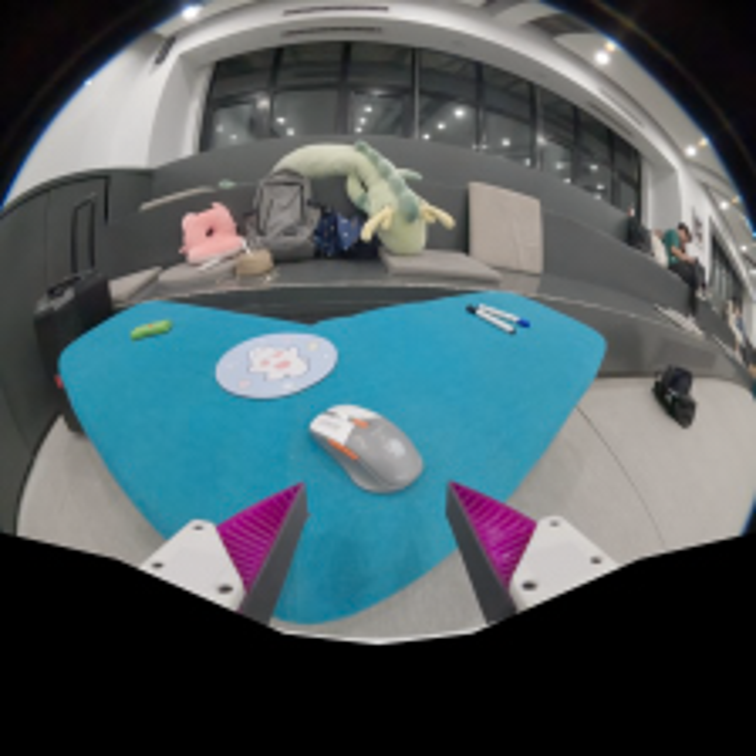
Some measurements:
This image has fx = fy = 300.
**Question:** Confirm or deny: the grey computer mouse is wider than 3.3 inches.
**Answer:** no

